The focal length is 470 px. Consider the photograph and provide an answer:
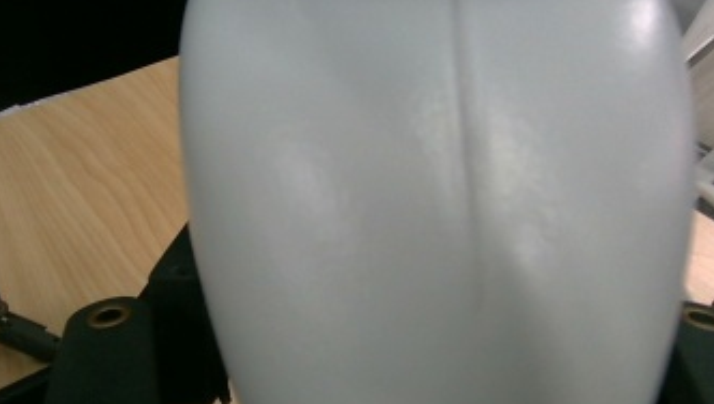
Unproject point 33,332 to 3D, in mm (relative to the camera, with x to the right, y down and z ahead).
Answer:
(-191, 77, 264)

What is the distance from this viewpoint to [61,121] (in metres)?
0.43

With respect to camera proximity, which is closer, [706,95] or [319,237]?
[319,237]

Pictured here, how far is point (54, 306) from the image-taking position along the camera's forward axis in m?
0.31

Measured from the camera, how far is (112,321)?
7.1cm

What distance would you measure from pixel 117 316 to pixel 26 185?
38.9cm

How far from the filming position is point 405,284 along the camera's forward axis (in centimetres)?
5.8

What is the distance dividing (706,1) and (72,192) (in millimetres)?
1532

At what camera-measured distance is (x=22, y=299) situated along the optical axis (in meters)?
0.31

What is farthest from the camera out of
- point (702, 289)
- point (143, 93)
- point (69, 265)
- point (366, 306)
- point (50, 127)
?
point (143, 93)

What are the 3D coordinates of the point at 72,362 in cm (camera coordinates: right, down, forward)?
(-3.9, 2.2, 6.2)

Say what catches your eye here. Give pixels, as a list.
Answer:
- white bottle [433, 200]

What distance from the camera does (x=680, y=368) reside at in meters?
0.07

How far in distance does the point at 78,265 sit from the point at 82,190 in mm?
78

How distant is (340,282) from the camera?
5.8cm

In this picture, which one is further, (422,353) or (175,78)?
(175,78)

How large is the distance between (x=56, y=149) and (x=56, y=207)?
0.241ft

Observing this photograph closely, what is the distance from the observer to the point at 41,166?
0.39m
